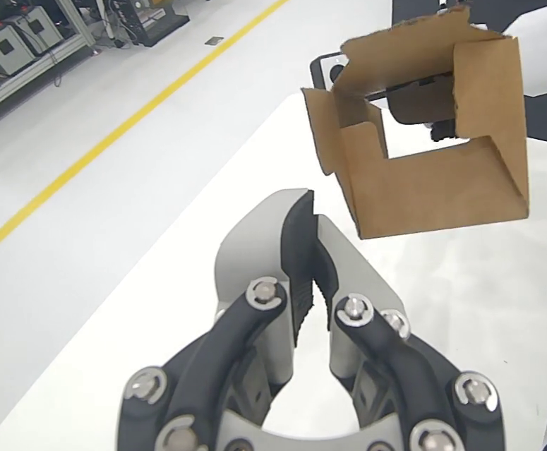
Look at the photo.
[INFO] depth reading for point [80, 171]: 192 cm
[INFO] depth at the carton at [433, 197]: 15 cm
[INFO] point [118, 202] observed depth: 169 cm
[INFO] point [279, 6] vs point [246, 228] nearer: point [246, 228]
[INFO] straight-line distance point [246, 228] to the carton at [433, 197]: 10 cm
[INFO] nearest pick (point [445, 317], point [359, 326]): point [359, 326]
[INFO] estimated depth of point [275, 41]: 237 cm
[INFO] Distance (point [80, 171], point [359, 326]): 215 cm
